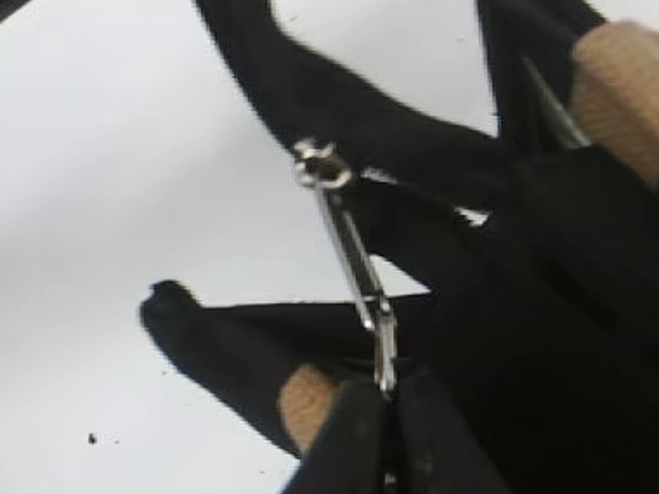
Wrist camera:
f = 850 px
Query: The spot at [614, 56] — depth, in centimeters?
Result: Looks like 15.1 centimeters.
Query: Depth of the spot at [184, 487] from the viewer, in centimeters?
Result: About 35.8 centimeters.
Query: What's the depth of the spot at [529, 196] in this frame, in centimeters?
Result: Close to 15.1 centimeters.
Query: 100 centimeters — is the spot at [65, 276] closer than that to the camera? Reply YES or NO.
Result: YES.
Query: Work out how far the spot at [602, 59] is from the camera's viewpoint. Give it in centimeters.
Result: That's 15.2 centimeters.
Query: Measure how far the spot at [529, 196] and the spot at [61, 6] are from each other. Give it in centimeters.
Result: Estimated: 36.3 centimeters.
